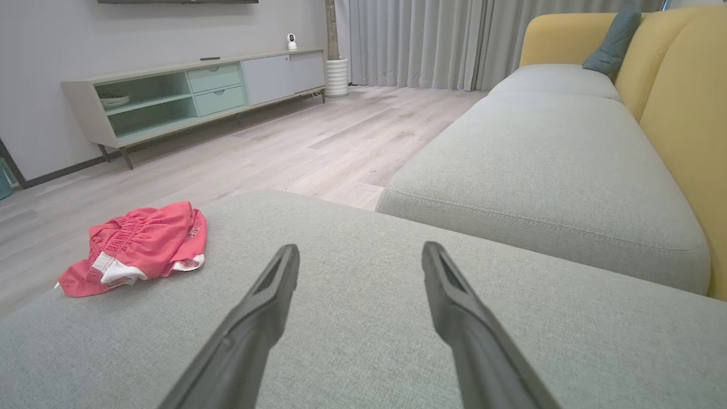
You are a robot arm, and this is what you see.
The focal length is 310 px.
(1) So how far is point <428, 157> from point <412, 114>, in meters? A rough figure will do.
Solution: Best guess: 2.05 meters.
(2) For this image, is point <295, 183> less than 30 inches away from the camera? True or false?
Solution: false
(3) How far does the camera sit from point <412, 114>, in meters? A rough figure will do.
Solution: 2.66 meters from the camera.
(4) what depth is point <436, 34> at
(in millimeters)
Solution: Point <436, 34> sits about 3480 millimeters away.
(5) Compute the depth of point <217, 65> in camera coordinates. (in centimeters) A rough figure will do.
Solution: Approximately 215 centimeters.
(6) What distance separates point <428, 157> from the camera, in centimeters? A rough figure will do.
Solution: Roughly 73 centimeters from the viewpoint.
